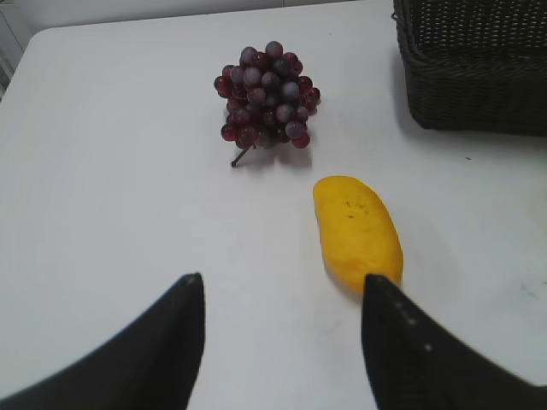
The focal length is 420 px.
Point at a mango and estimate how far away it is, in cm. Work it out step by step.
Pixel: (356, 230)
Endpoints: (320, 245), (394, 224)
Apparent size = sqrt((394 - 320)^2 + (245 - 224)^2) = 77 px
True size: about 6.1 cm
Distance from the camera = focal length * true size / apparent size = 420 * 6.1 / 77 = 33.3 cm
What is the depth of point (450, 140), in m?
0.442
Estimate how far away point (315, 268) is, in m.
0.354
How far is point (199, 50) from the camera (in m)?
0.553
